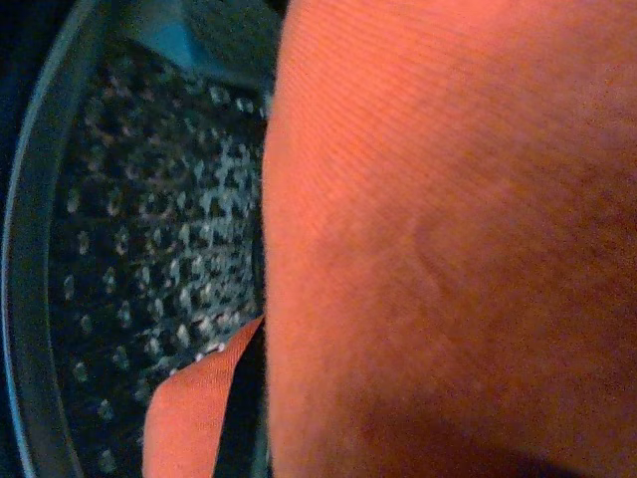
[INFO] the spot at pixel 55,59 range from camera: 158 mm
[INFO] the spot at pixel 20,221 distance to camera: 177 mm
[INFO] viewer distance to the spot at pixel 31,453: 185 mm
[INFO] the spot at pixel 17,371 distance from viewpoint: 182 mm
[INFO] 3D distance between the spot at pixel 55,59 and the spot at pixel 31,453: 181 mm
